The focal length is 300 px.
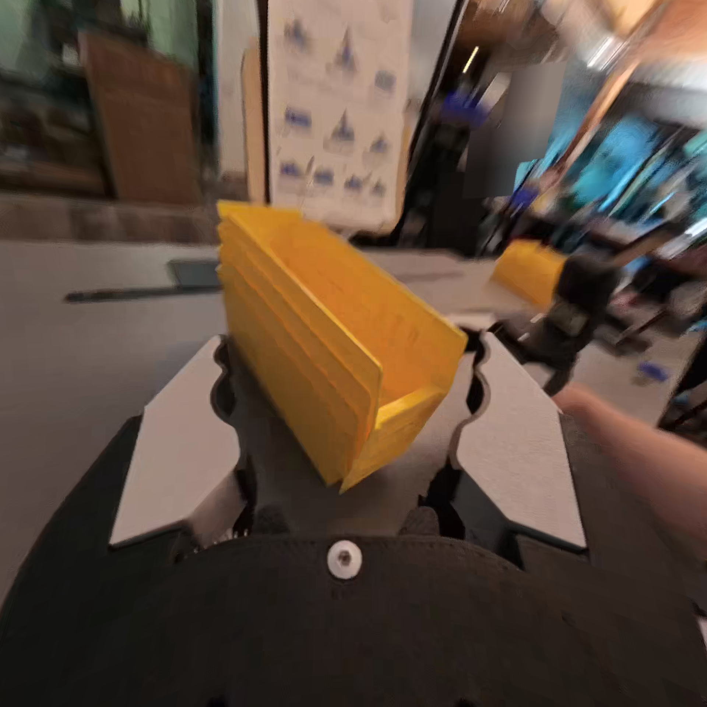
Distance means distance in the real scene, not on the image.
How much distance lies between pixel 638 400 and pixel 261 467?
0.790m

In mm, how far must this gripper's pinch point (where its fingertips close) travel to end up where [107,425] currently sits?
287

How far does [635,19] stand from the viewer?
400.8 centimetres

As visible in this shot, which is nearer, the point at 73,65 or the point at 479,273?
the point at 479,273

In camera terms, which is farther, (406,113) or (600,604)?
(406,113)

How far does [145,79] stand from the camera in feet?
6.266

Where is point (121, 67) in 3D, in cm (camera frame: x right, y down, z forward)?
(-142.3, -175.3, 182.1)

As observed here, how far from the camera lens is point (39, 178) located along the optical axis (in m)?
1.975

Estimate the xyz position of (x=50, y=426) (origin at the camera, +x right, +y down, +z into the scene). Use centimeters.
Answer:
(-27.9, 6.7, 27.3)

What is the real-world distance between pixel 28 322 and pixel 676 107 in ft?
24.594

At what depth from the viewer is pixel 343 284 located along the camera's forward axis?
0.343 m

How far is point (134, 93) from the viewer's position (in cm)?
191.7

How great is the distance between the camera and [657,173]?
4694 mm

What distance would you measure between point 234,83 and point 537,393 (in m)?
4.637

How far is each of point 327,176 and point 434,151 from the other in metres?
2.851

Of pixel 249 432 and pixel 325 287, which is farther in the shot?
pixel 325 287

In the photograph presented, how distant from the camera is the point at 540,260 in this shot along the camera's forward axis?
1096mm

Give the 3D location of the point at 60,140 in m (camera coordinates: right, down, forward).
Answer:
(-2.239, -1.624, 2.265)

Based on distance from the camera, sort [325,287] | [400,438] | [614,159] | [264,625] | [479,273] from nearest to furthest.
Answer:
[264,625] → [400,438] → [325,287] → [479,273] → [614,159]

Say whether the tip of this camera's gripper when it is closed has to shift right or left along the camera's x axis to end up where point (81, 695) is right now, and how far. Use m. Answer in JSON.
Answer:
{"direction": "left", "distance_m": 0.034}

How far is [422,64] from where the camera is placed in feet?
14.704

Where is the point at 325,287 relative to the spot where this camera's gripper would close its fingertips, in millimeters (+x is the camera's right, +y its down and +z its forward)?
(-34, -68, 215)

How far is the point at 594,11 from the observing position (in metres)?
3.851

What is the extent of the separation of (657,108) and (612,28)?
1349 mm

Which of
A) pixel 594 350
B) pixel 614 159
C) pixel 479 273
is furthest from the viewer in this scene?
pixel 614 159

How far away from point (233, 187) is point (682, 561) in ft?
13.678

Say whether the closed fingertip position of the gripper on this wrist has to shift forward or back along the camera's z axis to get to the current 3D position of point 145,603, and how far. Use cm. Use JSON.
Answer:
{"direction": "back", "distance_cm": 10.7}
